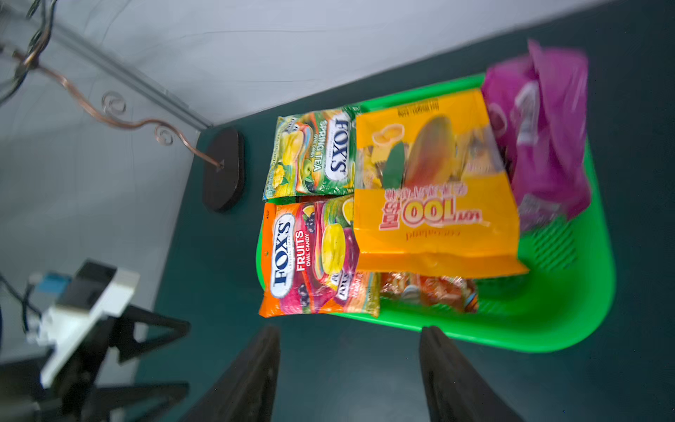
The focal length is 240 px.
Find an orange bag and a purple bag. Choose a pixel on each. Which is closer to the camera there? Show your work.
Orange bag: pixel (314, 259), depth ~ 27.9 cm
Purple bag: pixel (541, 134), depth ~ 18.6 cm
Compare the depths: 18.6 < 27.9
Closer: purple bag
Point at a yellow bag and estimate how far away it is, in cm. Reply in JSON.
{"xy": [434, 190], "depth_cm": 20.6}
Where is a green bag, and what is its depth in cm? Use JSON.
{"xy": [314, 153], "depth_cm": 31.0}
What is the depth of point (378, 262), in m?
0.20
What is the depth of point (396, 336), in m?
0.32
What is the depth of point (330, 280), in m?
0.27
